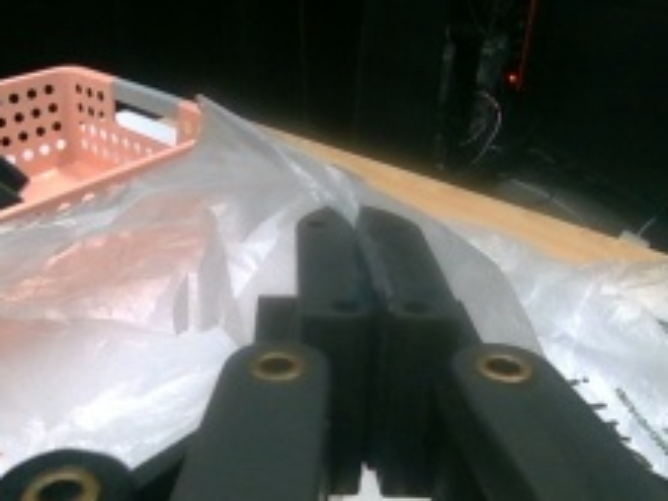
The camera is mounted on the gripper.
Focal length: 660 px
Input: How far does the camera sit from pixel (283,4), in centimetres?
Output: 150.0
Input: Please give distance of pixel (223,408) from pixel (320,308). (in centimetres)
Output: 2.1
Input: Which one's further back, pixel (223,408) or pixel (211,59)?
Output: pixel (211,59)
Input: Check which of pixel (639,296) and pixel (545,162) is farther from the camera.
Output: pixel (545,162)
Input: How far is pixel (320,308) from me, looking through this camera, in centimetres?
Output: 8.2
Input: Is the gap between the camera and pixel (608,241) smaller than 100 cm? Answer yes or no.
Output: yes
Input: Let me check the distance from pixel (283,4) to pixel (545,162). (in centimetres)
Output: 94.6
